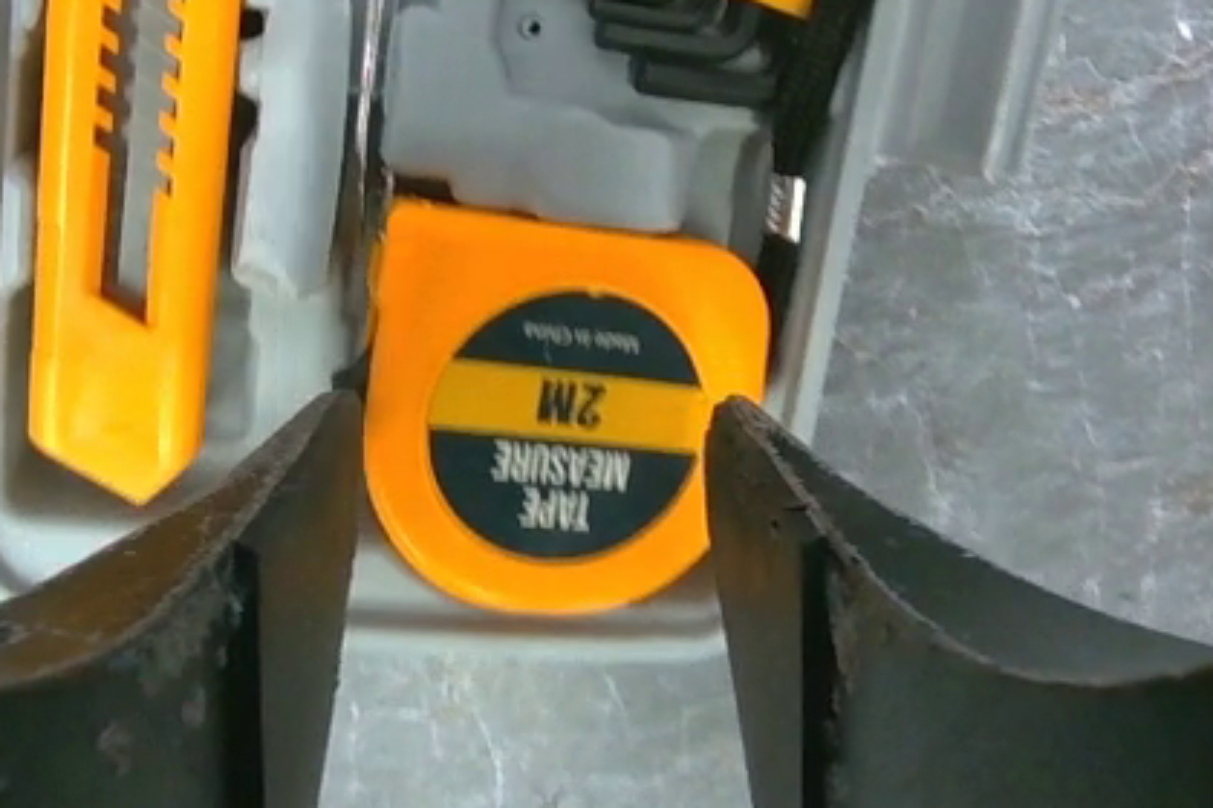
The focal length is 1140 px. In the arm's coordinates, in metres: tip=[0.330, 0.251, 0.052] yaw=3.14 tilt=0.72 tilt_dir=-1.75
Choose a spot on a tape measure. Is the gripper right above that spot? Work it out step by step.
Tape measure: pixel (555, 365)
Spot straight below the gripper: (519, 402)
Offset right in the image ≈ 0.005 m
Offset up in the image ≈ 0.005 m
Image right, in the arm's axes = (cos(yaw), sin(yaw)) = (cos(3.14), sin(3.14)) = (-1.000, 0.002)
Image up, in the arm's axes = (-sin(yaw), cos(yaw)) = (-0.002, -1.000)
Move = offset right * image right + offset up * image up = 0.005 * (-1.000, 0.002) + 0.005 * (-0.002, -1.000) = (-0.005, -0.005) m
Target = tip + move = (0.330, 0.251) + (-0.005, -0.005) = (0.325, 0.246) m
Distance to move = sqrt((-0.005)^2 + (-0.005)^2) = 0.007 m
Lined up (within 0.02 m)? 0.007 < 0.02, so yes
